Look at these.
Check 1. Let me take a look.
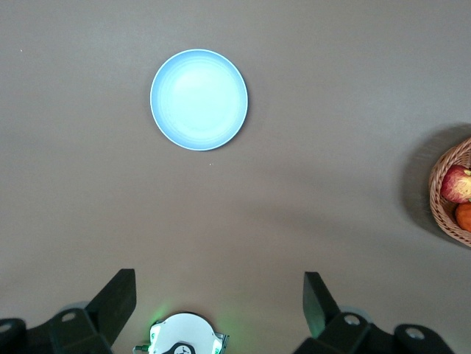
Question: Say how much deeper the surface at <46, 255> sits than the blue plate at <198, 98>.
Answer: 10.3 cm.

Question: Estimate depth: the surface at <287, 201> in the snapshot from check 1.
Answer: 65.0 cm.

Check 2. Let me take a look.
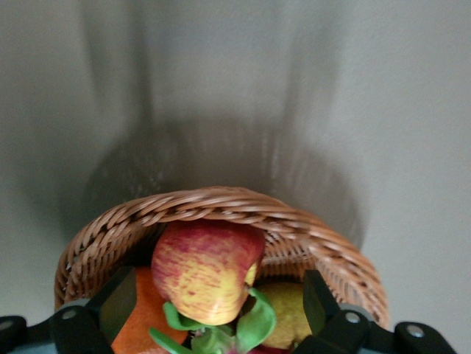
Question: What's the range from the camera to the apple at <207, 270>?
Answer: 15.9 cm.

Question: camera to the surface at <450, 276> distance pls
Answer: 25.6 cm.

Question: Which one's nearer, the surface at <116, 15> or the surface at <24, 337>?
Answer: The surface at <24, 337>.

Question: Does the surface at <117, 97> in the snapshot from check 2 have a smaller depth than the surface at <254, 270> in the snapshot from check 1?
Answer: Yes.

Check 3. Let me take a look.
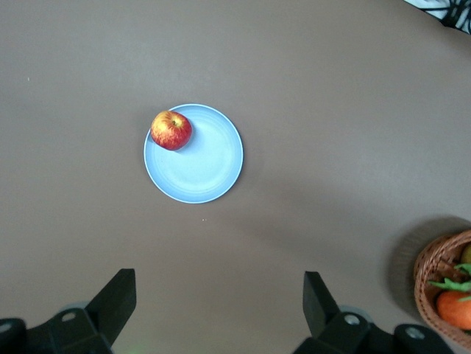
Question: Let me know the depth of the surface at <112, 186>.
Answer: 61.5 cm.

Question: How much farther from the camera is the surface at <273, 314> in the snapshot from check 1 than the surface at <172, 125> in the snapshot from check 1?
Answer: 11.2 cm.

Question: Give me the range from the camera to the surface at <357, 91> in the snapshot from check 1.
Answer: 59.1 cm.

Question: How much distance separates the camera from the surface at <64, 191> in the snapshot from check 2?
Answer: 23.2 cm.

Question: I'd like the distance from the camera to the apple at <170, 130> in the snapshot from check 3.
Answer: 52.6 cm.

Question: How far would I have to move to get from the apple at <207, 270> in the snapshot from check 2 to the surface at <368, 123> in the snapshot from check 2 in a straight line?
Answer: 14.4 cm.

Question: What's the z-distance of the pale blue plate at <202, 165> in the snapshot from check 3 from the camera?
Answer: 60.0 cm.

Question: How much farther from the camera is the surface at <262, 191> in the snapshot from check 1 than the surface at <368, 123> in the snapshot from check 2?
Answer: 45.1 cm.

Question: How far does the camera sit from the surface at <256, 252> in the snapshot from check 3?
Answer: 63.7 cm.

